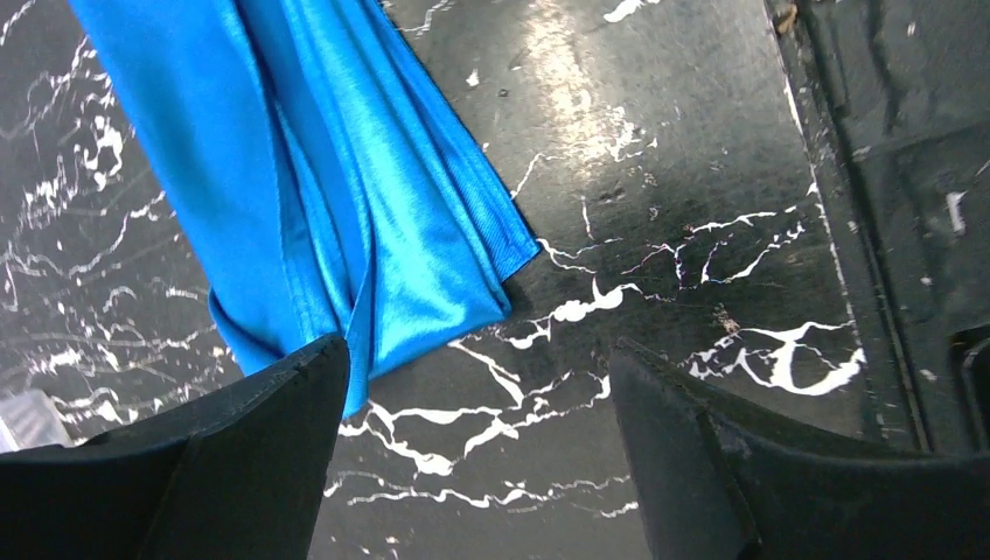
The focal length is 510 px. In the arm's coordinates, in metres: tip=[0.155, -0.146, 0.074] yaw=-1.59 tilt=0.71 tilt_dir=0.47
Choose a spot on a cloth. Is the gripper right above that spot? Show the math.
Cloth: pixel (358, 236)
Where the gripper would land: (536, 291)
Error right in the picture ≈ -0.081 m
Error up in the picture ≈ 0.017 m
Picture right, in the arm's axes = (cos(yaw), sin(yaw)) = (cos(-1.59), sin(-1.59)) = (-0.019, -1.000)
Picture up, in the arm's axes = (-sin(yaw), cos(yaw)) = (1.000, -0.019)
Move = error right × picture right + error up × picture up = -0.081 × (-0.019, -1.000) + 0.017 × (1.000, -0.019) = (0.019, 0.081) m
Goal = tip + move = (0.155, -0.146) + (0.019, 0.081) = (0.174, -0.065) m
Distance to move = √(0.019² + 0.081²) = 0.083 m
Lined up (within 0.02 m)? 0.083 ≥ 0.02, so no
